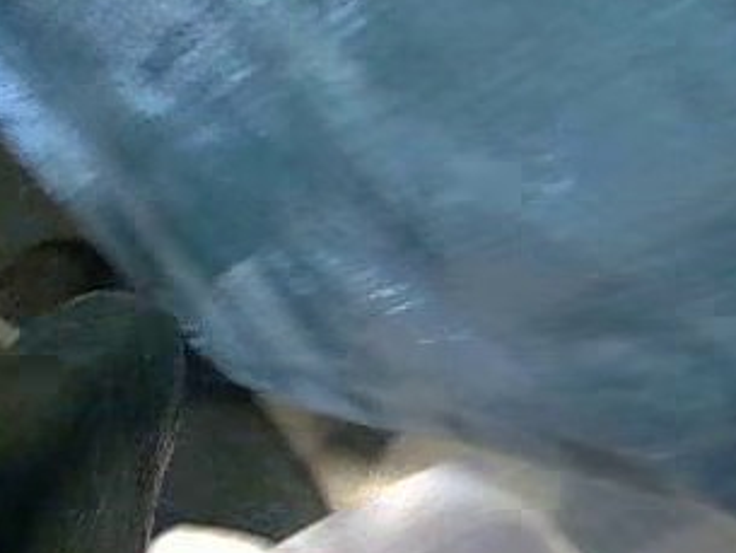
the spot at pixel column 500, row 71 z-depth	111 millimeters.
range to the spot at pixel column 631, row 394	147 millimeters.
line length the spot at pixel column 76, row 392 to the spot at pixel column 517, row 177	68 millimeters.
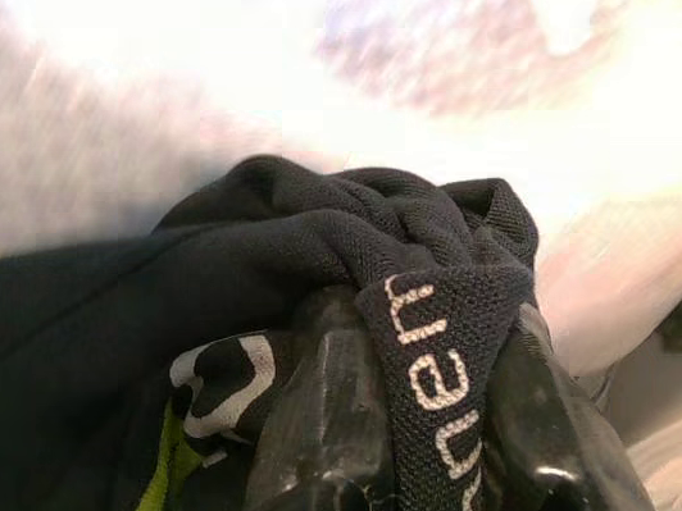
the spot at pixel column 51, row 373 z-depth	112 millimeters.
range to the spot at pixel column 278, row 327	99 millimeters.
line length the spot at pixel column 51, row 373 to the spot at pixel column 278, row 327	51 millimeters.
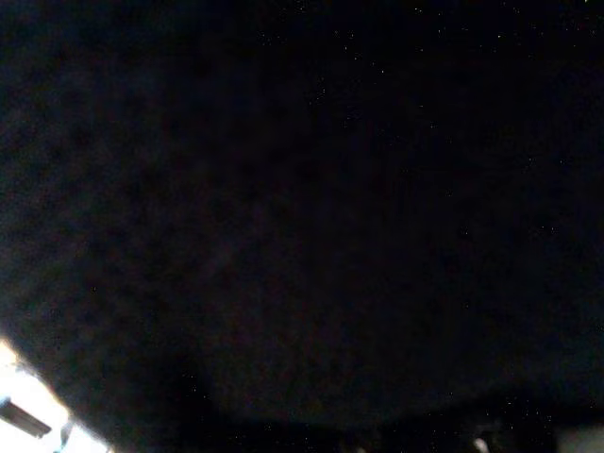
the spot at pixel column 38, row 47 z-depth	40 millimeters.
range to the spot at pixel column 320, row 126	45 millimeters.
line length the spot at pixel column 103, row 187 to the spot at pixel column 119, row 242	7 millimeters.
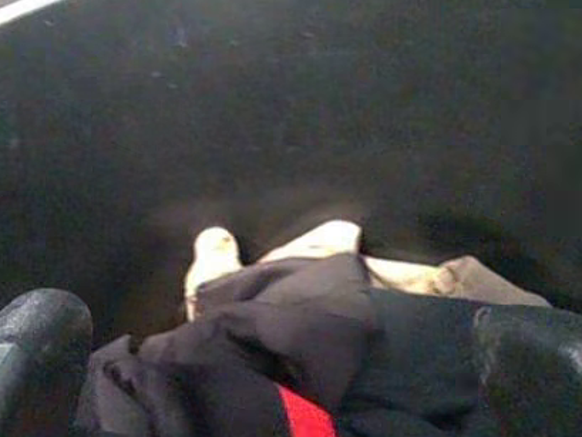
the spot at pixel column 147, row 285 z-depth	274 millimeters.
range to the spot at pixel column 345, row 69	223 millimeters.
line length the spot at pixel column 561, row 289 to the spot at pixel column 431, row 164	72 millimeters.
